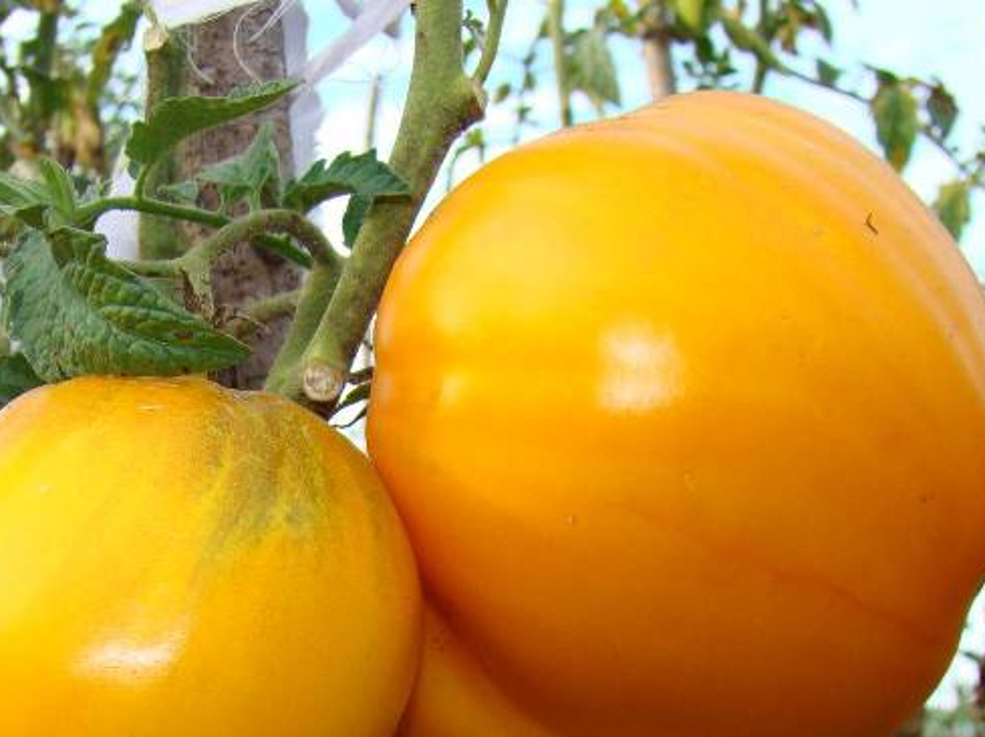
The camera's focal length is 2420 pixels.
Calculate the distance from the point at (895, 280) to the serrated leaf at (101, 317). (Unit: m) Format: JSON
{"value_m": 0.164}
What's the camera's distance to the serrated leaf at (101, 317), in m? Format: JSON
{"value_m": 0.501}
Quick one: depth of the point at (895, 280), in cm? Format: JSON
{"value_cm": 50.0}
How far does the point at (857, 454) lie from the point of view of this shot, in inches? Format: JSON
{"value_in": 19.2}
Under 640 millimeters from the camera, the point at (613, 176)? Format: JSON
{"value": true}
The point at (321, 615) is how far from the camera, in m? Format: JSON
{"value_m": 0.480}
